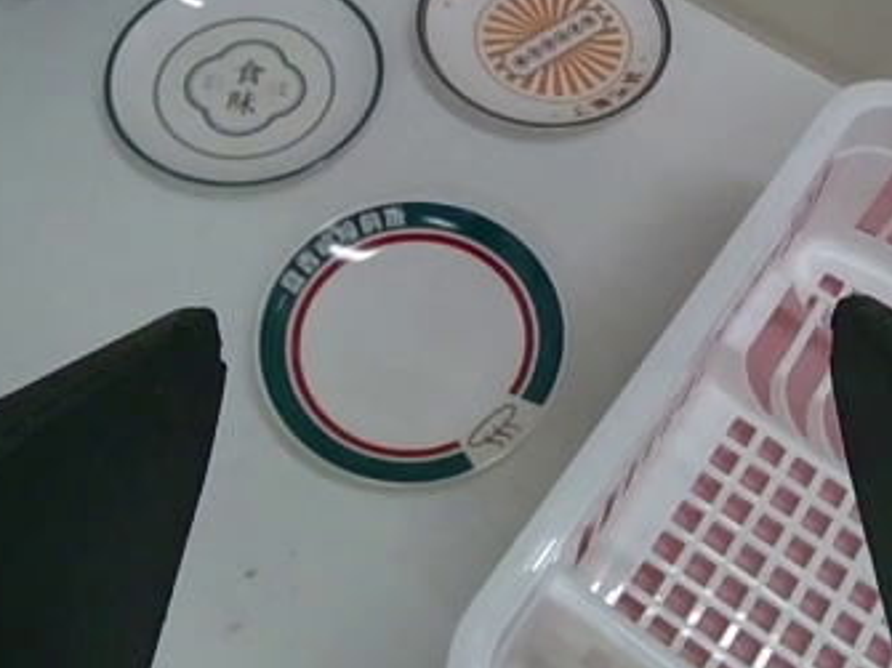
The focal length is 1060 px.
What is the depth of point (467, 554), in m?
0.56
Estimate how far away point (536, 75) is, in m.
0.73
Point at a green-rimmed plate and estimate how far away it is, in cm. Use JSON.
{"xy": [411, 326], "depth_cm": 62.6}
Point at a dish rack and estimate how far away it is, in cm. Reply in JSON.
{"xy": [720, 499], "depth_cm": 57.7}
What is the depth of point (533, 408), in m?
0.61
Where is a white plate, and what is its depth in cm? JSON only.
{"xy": [246, 75], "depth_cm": 70.4}
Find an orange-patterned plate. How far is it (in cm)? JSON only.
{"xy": [541, 22], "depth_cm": 75.4}
